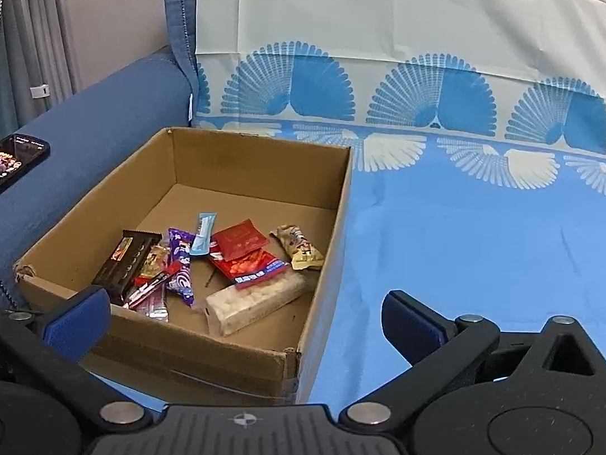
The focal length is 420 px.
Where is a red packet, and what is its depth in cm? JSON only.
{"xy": [242, 238], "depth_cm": 48.9}
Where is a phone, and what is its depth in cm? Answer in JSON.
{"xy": [15, 154], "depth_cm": 46.9}
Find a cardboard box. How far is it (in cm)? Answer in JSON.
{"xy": [186, 172], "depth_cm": 64.9}
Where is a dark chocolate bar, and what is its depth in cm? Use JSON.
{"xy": [117, 271], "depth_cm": 46.6}
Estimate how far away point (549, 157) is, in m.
0.70
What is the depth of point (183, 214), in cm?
59.8
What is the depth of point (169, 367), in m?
0.33
